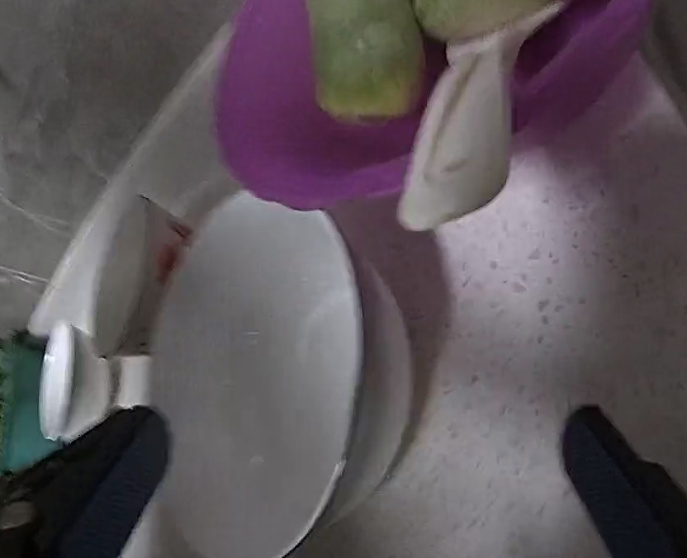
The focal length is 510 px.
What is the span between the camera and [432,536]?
0.582 feet

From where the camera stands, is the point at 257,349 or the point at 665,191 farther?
the point at 257,349

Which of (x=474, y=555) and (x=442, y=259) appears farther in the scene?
(x=442, y=259)

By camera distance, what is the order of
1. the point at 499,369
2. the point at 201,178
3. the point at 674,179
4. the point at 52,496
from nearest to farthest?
the point at 52,496, the point at 674,179, the point at 499,369, the point at 201,178

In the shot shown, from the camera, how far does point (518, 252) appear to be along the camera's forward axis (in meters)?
0.180

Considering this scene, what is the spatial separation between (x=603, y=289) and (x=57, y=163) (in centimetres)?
44.3

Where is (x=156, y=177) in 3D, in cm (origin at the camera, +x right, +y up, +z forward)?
(-16.0, 8.6, 40.4)

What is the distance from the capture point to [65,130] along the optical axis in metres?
0.372

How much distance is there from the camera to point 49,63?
1.026ft

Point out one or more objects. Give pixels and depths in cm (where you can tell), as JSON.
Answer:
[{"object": "white spoon", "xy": [461, 143]}, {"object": "large white bowl", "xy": [271, 399], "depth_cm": 26.1}]

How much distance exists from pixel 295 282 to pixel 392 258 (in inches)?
2.18

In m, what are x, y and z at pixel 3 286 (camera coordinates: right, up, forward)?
(-0.440, -0.013, 0.544)

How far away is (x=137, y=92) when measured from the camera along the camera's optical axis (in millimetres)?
353

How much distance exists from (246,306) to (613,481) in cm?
21.5

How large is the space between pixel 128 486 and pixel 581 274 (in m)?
0.150

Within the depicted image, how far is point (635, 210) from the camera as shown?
0.148 m

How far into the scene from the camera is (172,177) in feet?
1.333

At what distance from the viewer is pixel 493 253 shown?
188 mm
